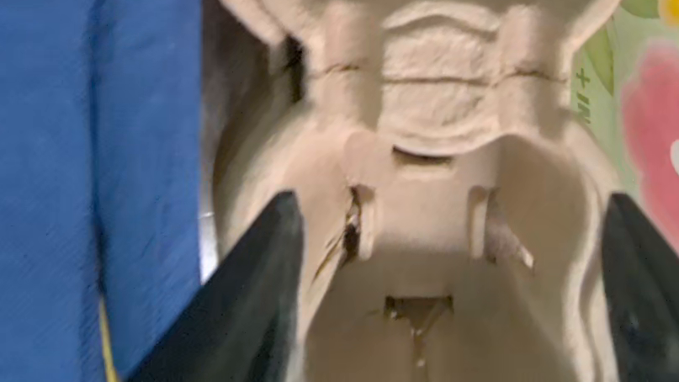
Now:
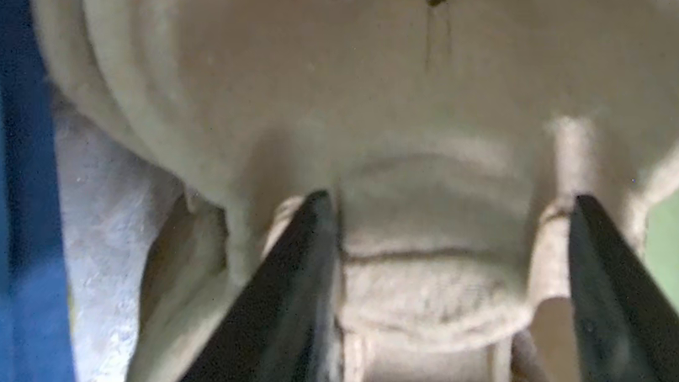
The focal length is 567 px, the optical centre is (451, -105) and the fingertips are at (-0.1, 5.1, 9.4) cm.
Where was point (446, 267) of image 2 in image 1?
[446, 88]
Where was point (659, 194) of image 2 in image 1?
[578, 40]
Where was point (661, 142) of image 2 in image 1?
[578, 6]
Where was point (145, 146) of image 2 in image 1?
[261, 9]
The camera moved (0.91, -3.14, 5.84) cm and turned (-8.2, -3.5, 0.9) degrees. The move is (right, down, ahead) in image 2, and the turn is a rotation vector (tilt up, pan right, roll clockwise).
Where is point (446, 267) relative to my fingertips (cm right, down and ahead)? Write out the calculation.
Same point in image 1: (446, 88)
Lens distortion: small
Without the rotation = (446, 88) rotated by (8.2, 3.5, -0.9) degrees = (483, 1)
Shift in y = 1 - 267 = -266 px
Pixels from centre = 1 - (-105) = 106 px
Depth = (focal length * move down - pixels from centre * move ahead) / shift = (567 * (-3.14) - 106 * 5.84) / (-266) = (-1780.38 - 619.04) / (-266) = -2399.42 / (-266) = 9.0 cm
Right of the camera ~ -0.1 cm
Down from the camera ~ 5.5 cm
Offset = (right, down, depth) - fingertips = (-0.1, 5.5, 9.0) - (-0.1, 5.1, 9.4) = (0.0, 0.4, -0.4) cm
Between the fingers? yes
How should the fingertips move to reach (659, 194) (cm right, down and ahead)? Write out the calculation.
Same point in image 1: (578, 40)
Lens distortion: small
Without the rotation = (578, 40) rotated by (8.2, 3.5, -0.9) degrees = (613, -45)
Shift in y = -45 - 194 = -239 px
Pixels from centre = -45 - (-105) = 60 px
Depth = (focal length * move down - pixels from centre * move ahead) / shift = (567 * (-3.14) - 60 * 5.84) / (-239) = (-1780.38 - 350.4) / (-239) = -2130.78 / (-239) = 8.9 cm
Right of the camera ~ 3.3 cm
Down from the camera ~ 4.4 cm
Offset = (right, down, depth) - fingertips = (3.3, 4.4, 8.9) - (-0.1, 5.1, 9.4) = (3.4, -0.7, -0.5) cm
Between the fingers? maybe
